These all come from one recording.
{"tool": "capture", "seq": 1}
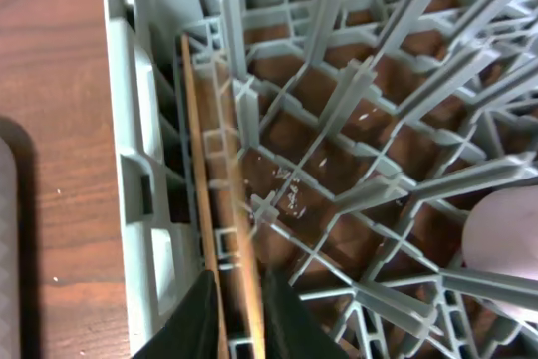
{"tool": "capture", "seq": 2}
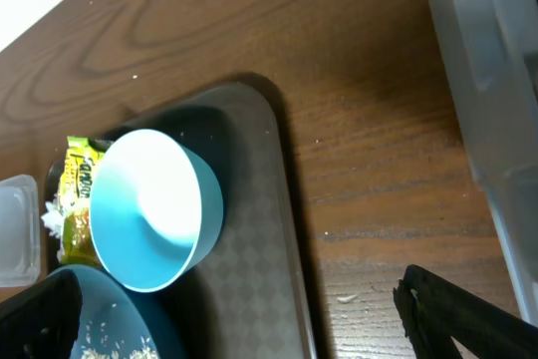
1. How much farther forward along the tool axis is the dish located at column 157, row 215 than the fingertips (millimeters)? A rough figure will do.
Counting only the direction the gripper points, the dish located at column 157, row 215 is ahead of the jaw tips by 177 mm.
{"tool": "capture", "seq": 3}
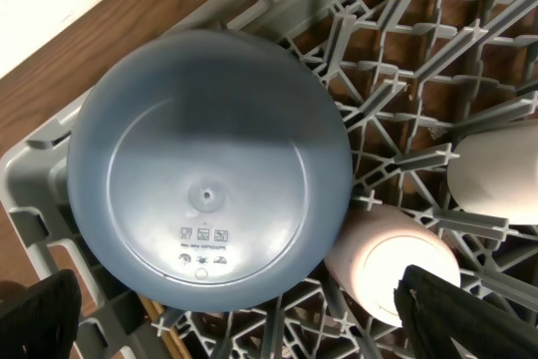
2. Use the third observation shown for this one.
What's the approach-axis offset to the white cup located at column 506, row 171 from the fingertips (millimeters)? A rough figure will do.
Moving straight along its axis, the tool tip reaches the level of the white cup located at column 506, row 171 after 105 mm.
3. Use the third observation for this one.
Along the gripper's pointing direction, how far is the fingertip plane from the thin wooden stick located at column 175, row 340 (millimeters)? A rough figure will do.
The forward offset of the thin wooden stick located at column 175, row 340 from the gripper's fingertips along the tool axis is 126 mm.
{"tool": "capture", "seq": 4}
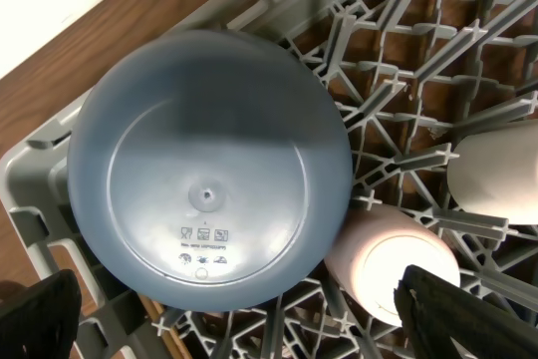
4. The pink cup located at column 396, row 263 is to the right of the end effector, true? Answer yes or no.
yes
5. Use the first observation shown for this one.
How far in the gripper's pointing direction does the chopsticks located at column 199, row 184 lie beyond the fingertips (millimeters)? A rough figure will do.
Only counting the approach direction, the chopsticks located at column 199, row 184 are forward of the fingertip plane by 115 mm.
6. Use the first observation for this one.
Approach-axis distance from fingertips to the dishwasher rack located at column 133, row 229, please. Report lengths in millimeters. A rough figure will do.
Looking down the gripper's axis, the fingertips are behind the dishwasher rack located at column 133, row 229 by 37 mm.
